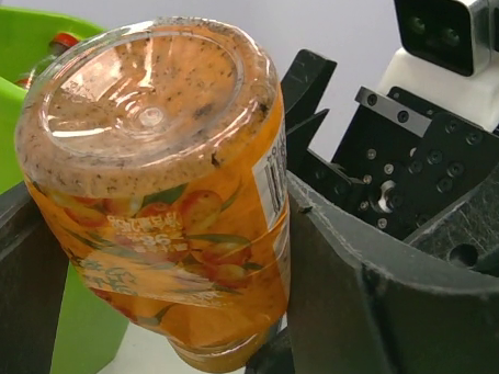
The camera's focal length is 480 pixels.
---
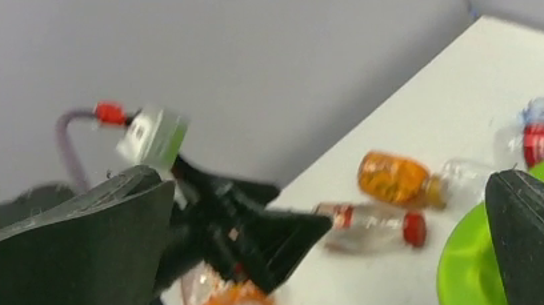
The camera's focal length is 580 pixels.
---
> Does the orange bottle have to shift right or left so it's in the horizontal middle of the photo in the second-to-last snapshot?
right
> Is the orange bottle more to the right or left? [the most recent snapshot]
right
